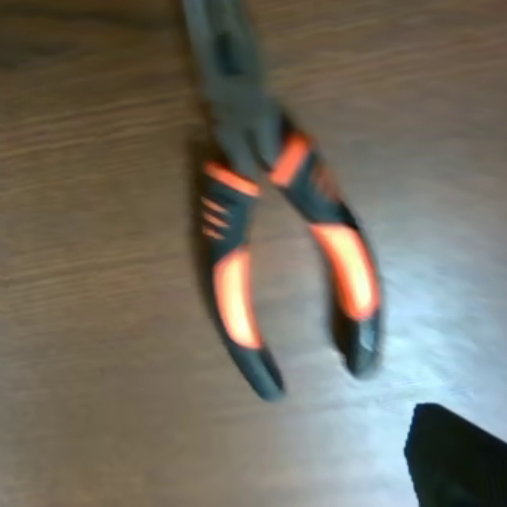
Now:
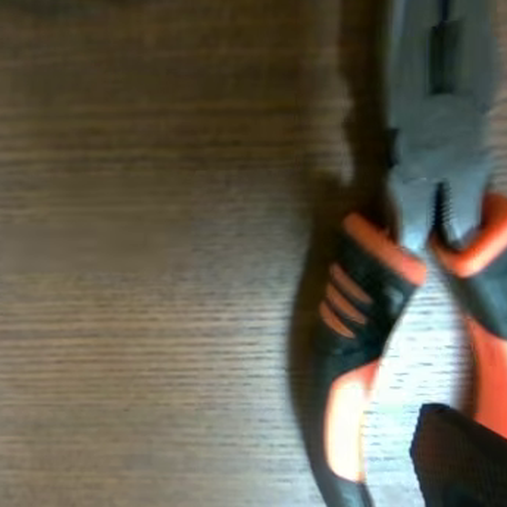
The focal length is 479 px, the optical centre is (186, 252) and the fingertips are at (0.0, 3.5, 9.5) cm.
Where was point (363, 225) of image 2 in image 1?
[213, 165]
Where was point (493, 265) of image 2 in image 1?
[295, 173]
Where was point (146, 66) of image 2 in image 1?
[68, 89]
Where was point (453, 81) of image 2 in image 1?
[235, 67]
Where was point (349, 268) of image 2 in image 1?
[209, 194]
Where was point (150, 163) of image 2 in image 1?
[82, 148]
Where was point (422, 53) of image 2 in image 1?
[214, 54]
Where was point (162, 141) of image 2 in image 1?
[86, 133]
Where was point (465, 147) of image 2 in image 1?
[255, 103]
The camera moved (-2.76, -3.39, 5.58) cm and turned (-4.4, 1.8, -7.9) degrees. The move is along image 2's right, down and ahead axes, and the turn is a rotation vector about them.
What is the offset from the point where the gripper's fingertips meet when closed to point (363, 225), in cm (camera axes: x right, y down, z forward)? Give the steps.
Match in image 1: (213, 165)
Lens distortion: small
Corrected for the turn = (213, 165) rotated by (4.4, -1.8, 7.9) degrees = (213, 130)
Parallax in x = 213 - 363 = -150 px
Pixels from centre = 213 - 186 = 27 px
Depth = (focal length · move right - pixels from centre · move ahead) / parallax = (479 · (-2.76) - 27 · 5.58) / (-150) = (-1322.04 - 150.66) / (-150) = -1472.7 / (-150) = 9.8 cm
Right of the camera = (x - centre x) · depth / focal length = (363 - 186) · 9.8 / 479 = 3.6 cm
Down from the camera = (y - centre y) · depth / focal length = (225 - 252) · 9.8 / 479 = -0.6 cm
Offset = (right, down, depth) - fingertips = (3.6, -0.6, 9.8) - (0.0, 3.5, 9.5) = (3.6, -4.1, 0.3) cm
Would closing now pinch that exact spot? no
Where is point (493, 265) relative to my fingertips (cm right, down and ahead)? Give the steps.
Match in image 1: (295, 173)
Lens distortion: small
Corrected for the turn = (295, 173) rotated by (4.4, -1.8, 7.9) degrees = (293, 150)
Parallax in x = 293 - 493 = -200 px
Pixels from centre = 293 - 186 = 107 px
Depth = (focal length · move right - pixels from centre · move ahead) / parallax = (479 · (-2.76) - 107 · 5.58) / (-200) = (-1322.04 - 597.06) / (-200) = -1919.1 / (-200) = 9.6 cm
Right of the camera = (x - centre x) · depth / focal length = (493 - 186) · 9.6 / 479 = 6.2 cm
Down from the camera = (y - centre y) · depth / focal length = (265 - 252) · 9.6 / 479 = 0.3 cm
Offset = (right, down, depth) - fingertips = (6.2, 0.3, 9.6) - (0.0, 3.5, 9.5) = (6.2, -3.2, 0.1) cm
Would closing now pinch that exact spot? no
